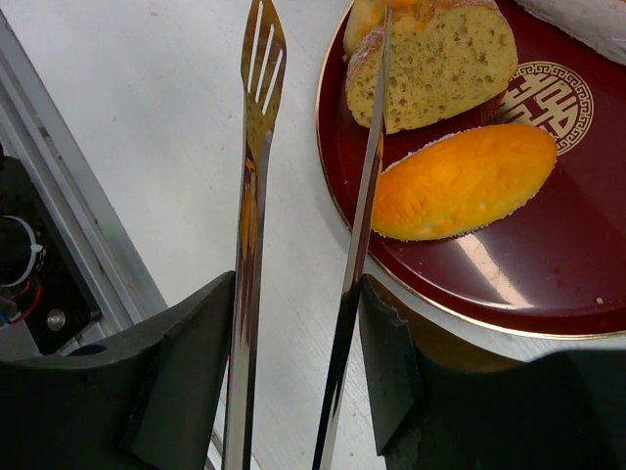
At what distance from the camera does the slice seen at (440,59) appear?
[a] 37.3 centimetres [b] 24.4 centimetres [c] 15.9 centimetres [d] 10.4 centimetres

[b] 24.4 centimetres

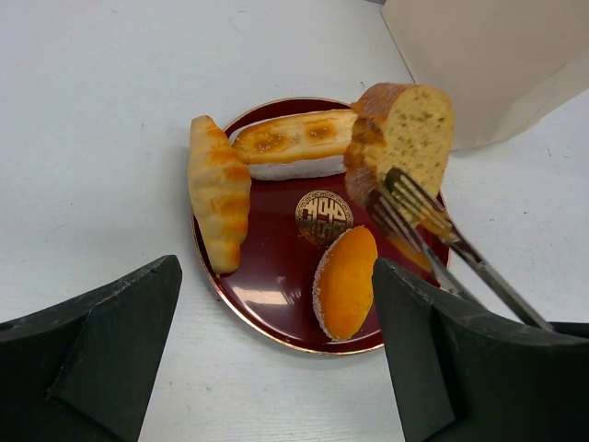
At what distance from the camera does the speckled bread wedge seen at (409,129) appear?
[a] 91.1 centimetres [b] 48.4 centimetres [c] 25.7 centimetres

[c] 25.7 centimetres

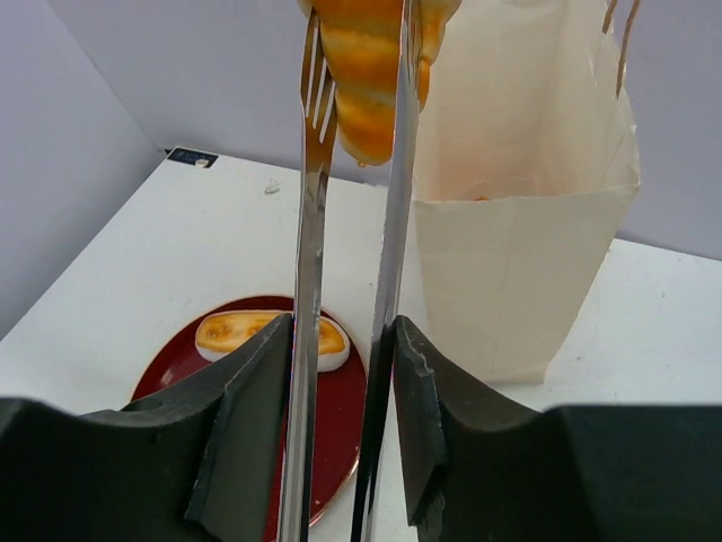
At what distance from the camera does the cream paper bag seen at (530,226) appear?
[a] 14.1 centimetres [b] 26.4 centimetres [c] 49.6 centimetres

[b] 26.4 centimetres

